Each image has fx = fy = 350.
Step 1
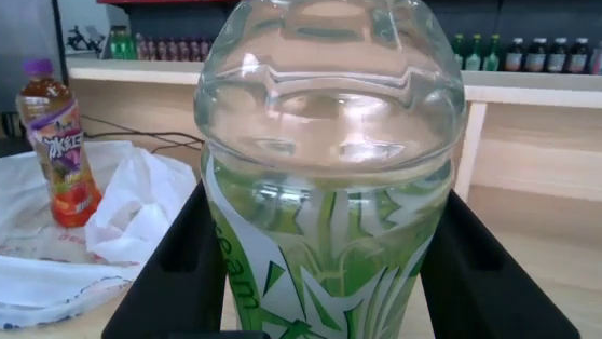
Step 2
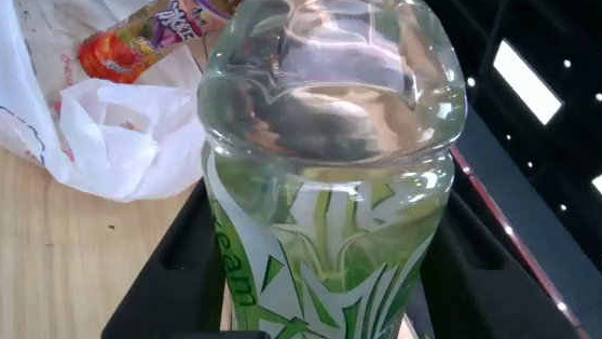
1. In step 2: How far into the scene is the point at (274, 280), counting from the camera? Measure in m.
0.09 metres
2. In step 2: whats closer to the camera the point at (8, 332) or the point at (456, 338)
the point at (456, 338)
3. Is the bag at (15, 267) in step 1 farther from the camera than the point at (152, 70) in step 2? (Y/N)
N
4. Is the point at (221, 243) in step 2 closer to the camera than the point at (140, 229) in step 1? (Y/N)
Y
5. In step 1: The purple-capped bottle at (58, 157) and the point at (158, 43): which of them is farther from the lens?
the point at (158, 43)
